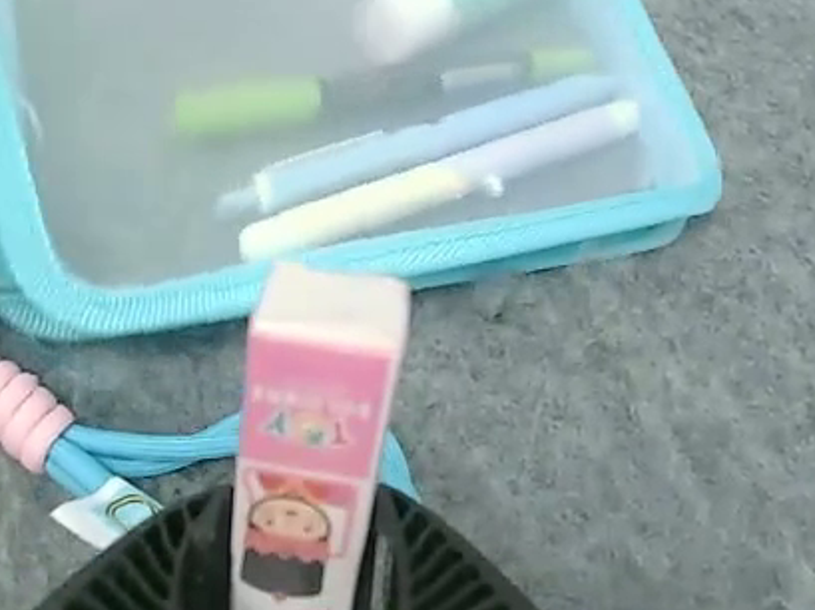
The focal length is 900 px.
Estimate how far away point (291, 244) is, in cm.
23.2
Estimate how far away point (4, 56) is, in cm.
22.1
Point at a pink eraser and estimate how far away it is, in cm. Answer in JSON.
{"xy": [319, 383], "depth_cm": 10.4}
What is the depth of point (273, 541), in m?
0.117
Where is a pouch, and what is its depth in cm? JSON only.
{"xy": [297, 2], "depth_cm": 27.6}
